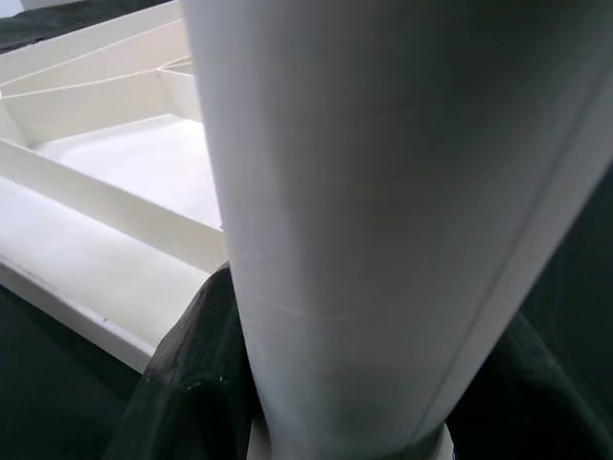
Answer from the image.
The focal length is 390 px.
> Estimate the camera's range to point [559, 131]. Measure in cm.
That's 4.4 cm.
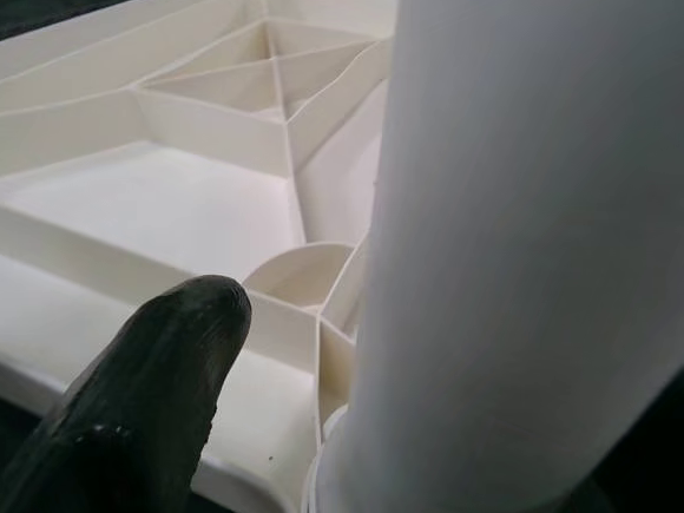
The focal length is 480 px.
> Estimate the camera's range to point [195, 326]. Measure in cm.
That's 7.5 cm.
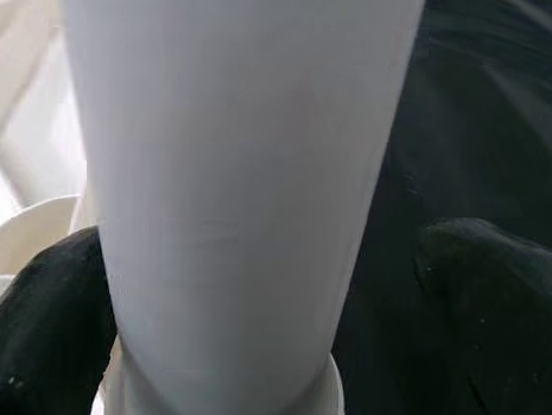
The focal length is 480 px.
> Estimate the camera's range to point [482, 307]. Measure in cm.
That's 7.8 cm.
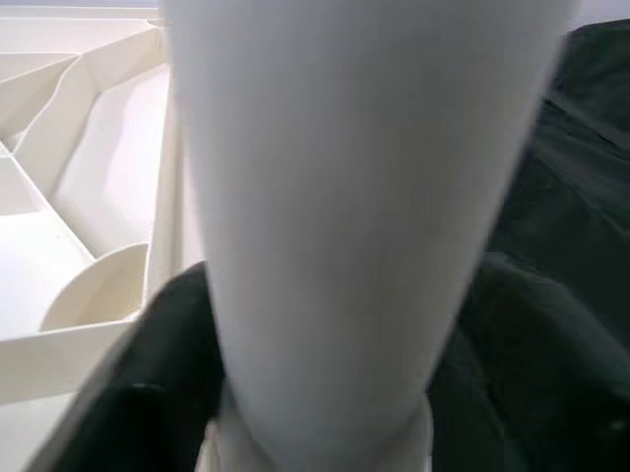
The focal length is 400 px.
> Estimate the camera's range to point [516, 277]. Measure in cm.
That's 6.8 cm.
